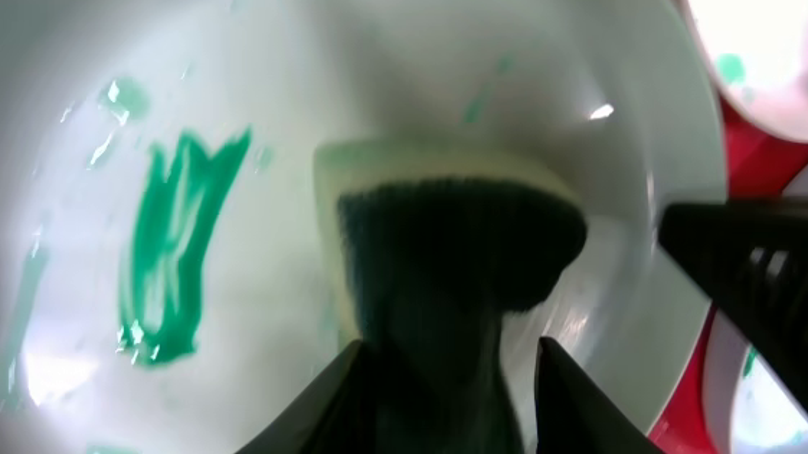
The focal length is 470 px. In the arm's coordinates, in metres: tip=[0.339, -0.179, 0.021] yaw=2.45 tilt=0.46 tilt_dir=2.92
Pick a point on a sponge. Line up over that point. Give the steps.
Sponge: at (452, 225)
Spot straight below the gripper: (445, 356)
Gap right in the image ≈ 0.005 m
Gap up in the image ≈ 0.025 m
Image right, in the arm's axes = (cos(yaw), sin(yaw)) = (cos(2.45), sin(2.45)) = (-0.770, 0.638)
Image up, in the arm's axes = (-sin(yaw), cos(yaw)) = (-0.638, -0.770)
Move = gap right · image right + gap up · image up = 0.005 · (-0.770, 0.638) + 0.025 · (-0.638, -0.770) = (-0.020, -0.016) m
Target = tip + move = (0.339, -0.179) + (-0.020, -0.016) = (0.319, -0.195) m
Length of the move = √((-0.020)² + (-0.016)²) = 0.026 m
Lined up before moving (within 0.02 m)? 0.026 ≥ 0.02, so no
